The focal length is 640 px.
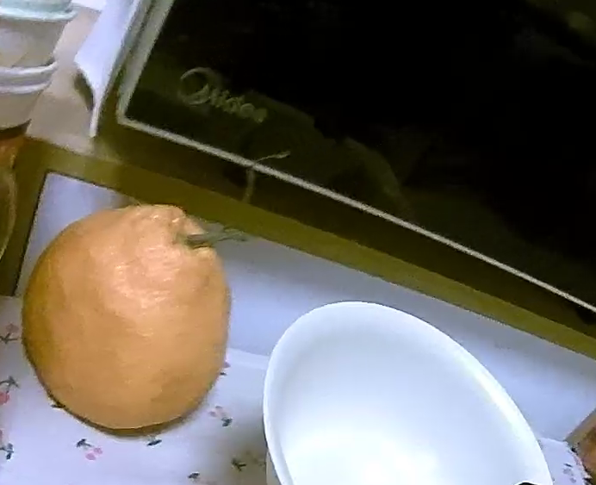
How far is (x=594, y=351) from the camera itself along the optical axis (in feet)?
1.474

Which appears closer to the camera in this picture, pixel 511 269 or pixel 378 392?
pixel 378 392

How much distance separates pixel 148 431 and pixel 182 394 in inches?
1.52

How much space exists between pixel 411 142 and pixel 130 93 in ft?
0.397

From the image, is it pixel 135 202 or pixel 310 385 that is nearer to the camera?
pixel 310 385

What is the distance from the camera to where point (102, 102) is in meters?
0.264

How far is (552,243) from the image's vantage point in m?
0.322

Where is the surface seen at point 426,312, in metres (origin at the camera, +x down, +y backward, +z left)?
(0.043, -0.399, -0.081)

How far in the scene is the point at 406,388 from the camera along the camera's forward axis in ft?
0.717

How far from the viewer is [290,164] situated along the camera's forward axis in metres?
0.278

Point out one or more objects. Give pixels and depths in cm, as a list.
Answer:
- white bowl (394, 421): 21.6 cm
- black-fronted microwave (480, 25): 25.2 cm
- large orange fruit (127, 318): 23.7 cm

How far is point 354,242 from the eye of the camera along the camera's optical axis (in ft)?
1.191

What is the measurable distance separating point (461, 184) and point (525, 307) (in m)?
0.157

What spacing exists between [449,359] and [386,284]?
0.163 metres

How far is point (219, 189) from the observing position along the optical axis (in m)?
0.337

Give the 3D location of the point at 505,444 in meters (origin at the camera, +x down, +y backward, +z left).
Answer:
(0.069, -0.209, -0.073)

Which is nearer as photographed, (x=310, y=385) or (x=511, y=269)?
(x=310, y=385)

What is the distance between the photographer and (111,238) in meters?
0.247
